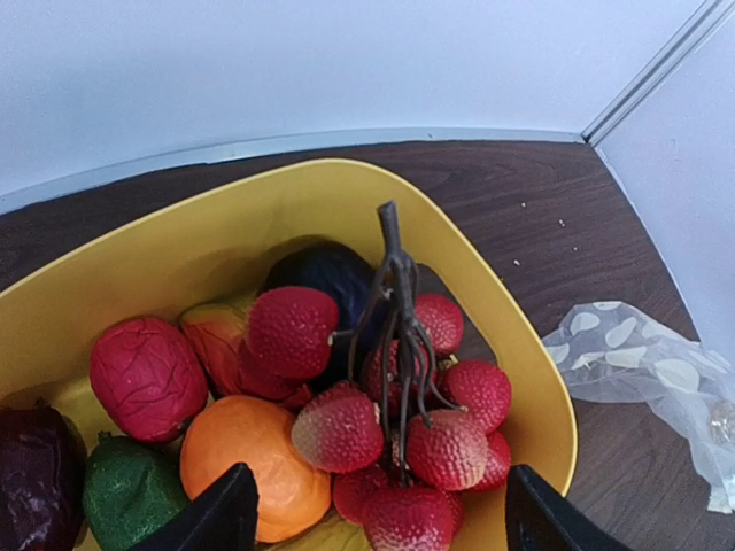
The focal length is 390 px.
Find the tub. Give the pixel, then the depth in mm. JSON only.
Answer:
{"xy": [171, 235], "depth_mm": 157}

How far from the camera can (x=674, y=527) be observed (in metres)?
0.30

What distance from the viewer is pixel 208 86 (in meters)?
0.26

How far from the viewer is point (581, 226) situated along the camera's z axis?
43.4cm

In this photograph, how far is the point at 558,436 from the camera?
17.1 cm

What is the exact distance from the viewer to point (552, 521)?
0.06 m

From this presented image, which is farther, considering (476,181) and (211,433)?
(476,181)

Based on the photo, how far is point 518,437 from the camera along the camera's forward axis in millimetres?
191

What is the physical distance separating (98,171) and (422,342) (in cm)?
30.1

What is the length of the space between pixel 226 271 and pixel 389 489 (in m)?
0.14

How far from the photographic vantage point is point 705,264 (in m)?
0.47

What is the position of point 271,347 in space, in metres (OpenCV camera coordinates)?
(-0.040, 0.023, 0.143)

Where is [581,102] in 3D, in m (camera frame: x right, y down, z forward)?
(0.314, -0.283, 0.491)

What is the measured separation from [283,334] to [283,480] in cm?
6.7

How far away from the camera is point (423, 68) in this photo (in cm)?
33.7

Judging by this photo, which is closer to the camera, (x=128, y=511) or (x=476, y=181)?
(x=128, y=511)

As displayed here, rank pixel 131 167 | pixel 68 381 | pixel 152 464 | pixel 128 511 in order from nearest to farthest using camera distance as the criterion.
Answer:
pixel 128 511
pixel 152 464
pixel 68 381
pixel 131 167

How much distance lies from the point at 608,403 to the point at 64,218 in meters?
0.52
